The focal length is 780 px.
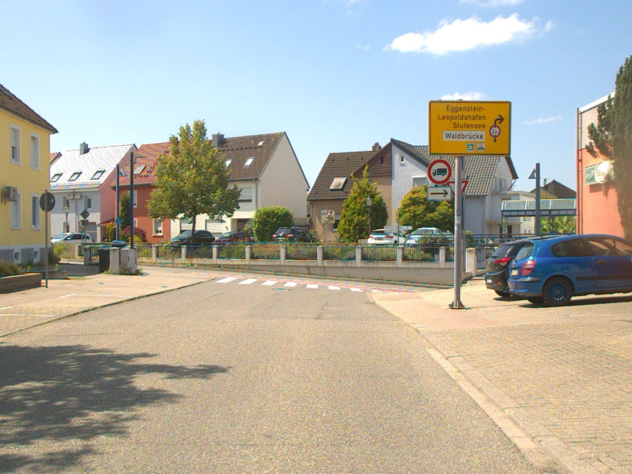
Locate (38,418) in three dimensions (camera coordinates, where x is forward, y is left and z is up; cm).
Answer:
(667, 238, -148)

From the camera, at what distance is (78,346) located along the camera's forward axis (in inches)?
459

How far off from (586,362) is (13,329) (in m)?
10.1

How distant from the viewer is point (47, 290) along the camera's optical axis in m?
23.7

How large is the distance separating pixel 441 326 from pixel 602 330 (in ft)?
9.12

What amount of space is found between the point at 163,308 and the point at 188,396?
1212 cm

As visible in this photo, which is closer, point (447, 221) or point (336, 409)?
point (336, 409)

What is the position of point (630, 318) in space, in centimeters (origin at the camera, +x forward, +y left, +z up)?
(1344, -543, -133)

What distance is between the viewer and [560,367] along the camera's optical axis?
9004 millimetres

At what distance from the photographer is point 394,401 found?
7.37 metres

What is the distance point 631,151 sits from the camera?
14705 millimetres

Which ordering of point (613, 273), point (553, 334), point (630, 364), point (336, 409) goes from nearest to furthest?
1. point (336, 409)
2. point (630, 364)
3. point (553, 334)
4. point (613, 273)

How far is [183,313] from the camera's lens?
1744 centimetres

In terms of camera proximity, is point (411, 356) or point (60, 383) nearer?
point (60, 383)

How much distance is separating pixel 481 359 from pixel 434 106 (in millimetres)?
9995

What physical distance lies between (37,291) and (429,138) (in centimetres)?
1286

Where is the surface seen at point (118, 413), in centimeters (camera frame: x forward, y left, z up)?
(669, 170, -144)

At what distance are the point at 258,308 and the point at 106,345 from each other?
331 inches

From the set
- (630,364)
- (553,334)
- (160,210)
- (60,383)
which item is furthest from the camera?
(160,210)

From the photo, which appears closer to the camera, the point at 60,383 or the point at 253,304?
the point at 60,383

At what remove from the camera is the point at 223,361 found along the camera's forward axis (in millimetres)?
9571

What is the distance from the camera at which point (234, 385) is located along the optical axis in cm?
810

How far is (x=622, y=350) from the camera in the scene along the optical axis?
393 inches
